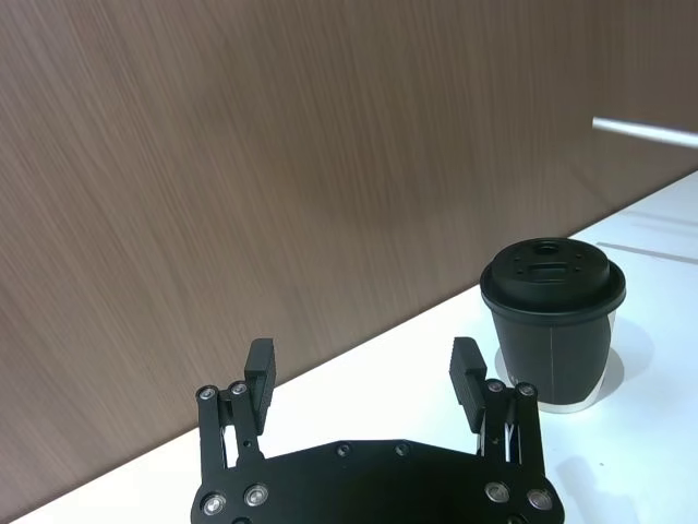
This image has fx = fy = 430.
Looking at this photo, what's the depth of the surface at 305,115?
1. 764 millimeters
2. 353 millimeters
2.

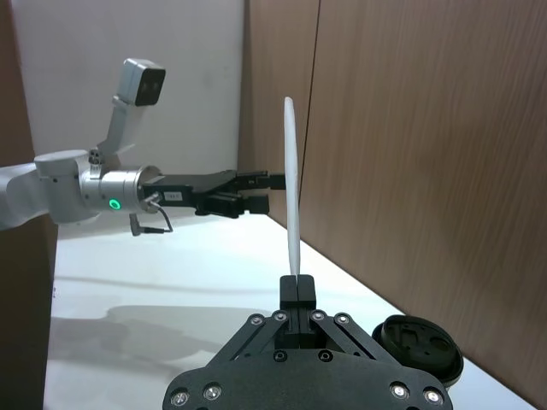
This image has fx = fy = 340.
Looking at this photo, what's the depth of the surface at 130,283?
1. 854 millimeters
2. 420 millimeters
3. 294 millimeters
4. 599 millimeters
4.

